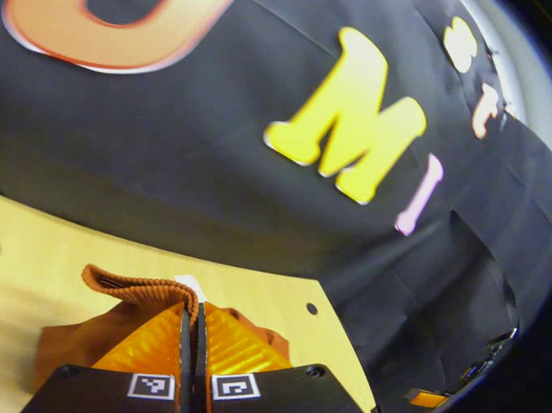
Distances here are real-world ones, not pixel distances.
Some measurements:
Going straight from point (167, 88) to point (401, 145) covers 50.8 cm.
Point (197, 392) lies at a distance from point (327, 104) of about 44.0 cm.
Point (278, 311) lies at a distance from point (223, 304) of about 16.7 cm.
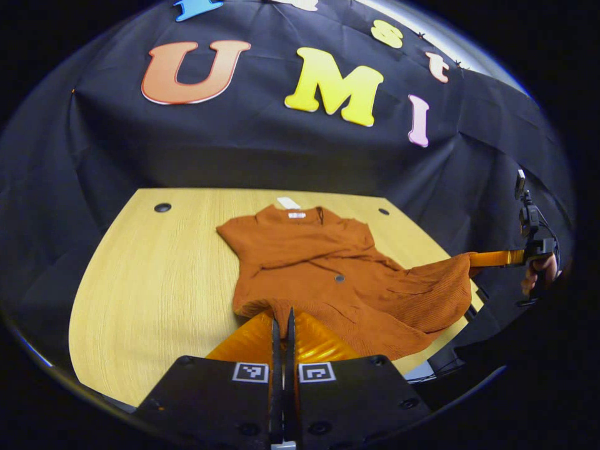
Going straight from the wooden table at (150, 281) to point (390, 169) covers 97.1 cm.
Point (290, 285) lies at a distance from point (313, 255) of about 10.0 cm.
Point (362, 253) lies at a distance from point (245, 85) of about 62.6 cm.
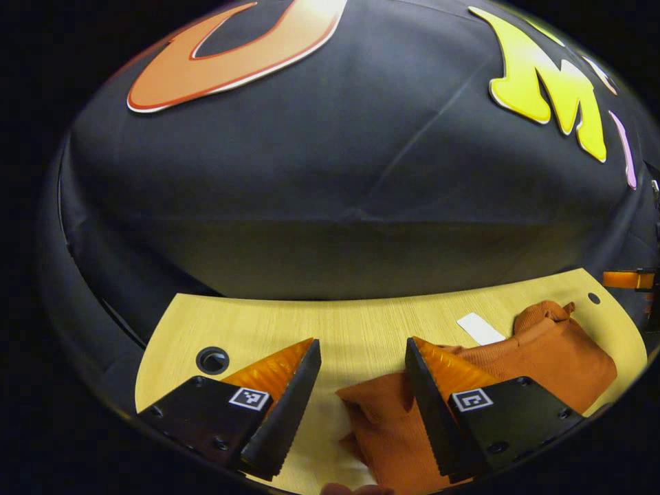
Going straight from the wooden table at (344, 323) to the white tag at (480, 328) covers 22.3 cm.
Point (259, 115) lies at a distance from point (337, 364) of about 33.5 cm.
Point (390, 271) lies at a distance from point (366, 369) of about 15.9 cm.
